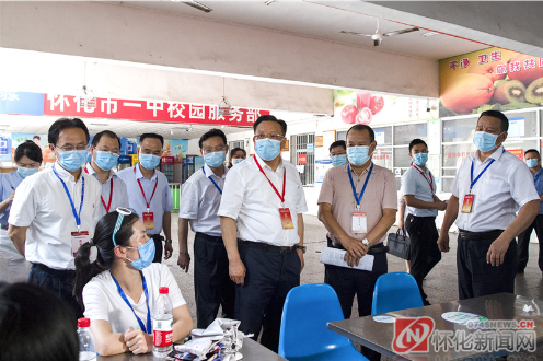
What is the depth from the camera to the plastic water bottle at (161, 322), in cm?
156.6
